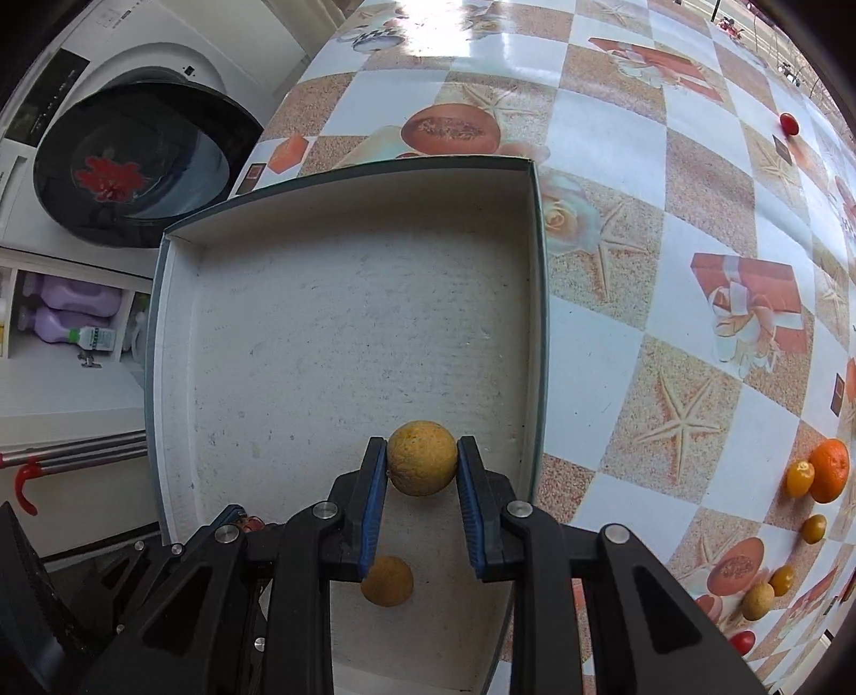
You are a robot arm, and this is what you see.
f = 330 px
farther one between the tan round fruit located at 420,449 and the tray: The tray.
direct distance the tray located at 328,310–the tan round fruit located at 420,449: 8cm.
